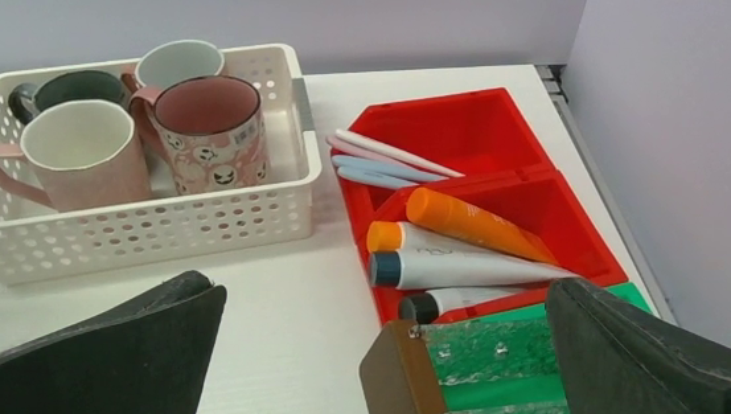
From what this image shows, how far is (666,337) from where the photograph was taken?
3.72 inches

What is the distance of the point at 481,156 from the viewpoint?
602 millimetres

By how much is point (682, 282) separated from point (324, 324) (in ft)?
1.13

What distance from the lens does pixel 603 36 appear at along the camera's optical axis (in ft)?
2.12

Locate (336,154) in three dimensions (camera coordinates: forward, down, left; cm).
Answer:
(54.7, -5.0, 2.7)

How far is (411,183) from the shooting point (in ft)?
1.73

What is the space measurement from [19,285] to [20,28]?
1.056 feet

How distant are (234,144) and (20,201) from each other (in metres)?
0.25

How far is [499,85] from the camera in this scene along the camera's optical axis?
2.287 feet

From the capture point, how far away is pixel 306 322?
0.47 meters

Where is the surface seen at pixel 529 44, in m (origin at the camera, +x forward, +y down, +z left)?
(0.720, -0.207, -0.210)

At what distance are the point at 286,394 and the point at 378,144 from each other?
0.794ft

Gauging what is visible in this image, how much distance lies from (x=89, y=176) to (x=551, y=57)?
56.8 centimetres

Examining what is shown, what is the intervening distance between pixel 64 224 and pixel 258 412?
208 mm

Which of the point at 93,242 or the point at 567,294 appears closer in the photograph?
the point at 567,294

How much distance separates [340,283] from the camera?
50.2cm

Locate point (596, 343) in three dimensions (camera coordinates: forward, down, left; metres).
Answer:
(0.113, 0.028, -0.047)

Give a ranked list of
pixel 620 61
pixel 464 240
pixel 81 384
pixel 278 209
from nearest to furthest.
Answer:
pixel 81 384 < pixel 464 240 < pixel 278 209 < pixel 620 61

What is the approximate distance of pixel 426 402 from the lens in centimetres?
30.0

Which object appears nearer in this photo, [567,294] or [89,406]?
[89,406]

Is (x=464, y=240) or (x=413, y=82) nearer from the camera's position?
(x=464, y=240)

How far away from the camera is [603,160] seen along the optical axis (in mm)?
661

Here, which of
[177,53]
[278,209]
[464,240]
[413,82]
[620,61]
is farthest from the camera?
[413,82]
